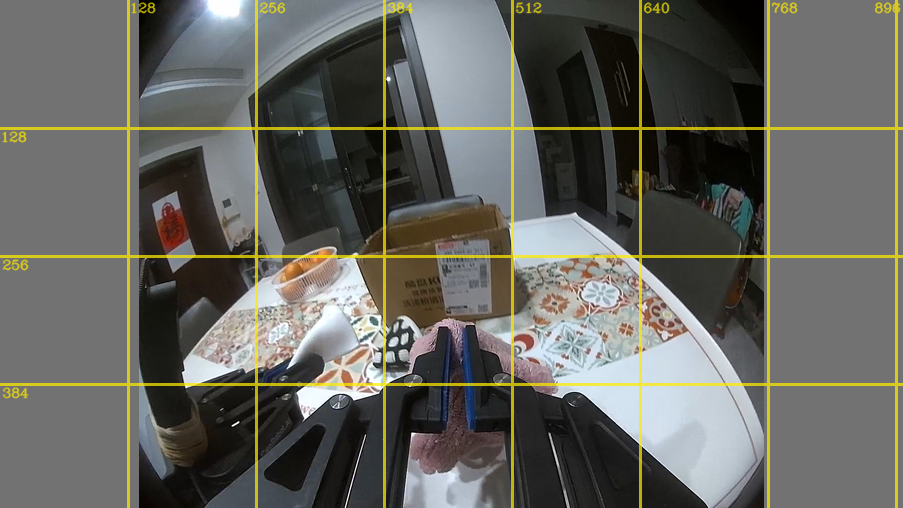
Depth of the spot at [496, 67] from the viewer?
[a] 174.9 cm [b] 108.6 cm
b
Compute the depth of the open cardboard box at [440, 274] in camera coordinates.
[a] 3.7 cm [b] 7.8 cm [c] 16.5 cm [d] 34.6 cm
d
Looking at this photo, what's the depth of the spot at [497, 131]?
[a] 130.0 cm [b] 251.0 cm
a
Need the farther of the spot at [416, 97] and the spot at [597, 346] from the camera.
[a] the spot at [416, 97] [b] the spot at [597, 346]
a
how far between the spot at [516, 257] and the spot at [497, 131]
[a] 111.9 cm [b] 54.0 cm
a
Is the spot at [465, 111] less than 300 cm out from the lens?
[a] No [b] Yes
b
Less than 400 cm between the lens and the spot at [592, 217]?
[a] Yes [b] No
a
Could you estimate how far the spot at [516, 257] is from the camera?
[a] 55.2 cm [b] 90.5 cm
a
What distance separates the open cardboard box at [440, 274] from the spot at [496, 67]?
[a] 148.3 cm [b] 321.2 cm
a
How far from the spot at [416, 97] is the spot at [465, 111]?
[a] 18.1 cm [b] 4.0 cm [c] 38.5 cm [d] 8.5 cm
c
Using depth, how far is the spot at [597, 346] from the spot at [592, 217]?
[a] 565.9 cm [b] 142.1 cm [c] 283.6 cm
c
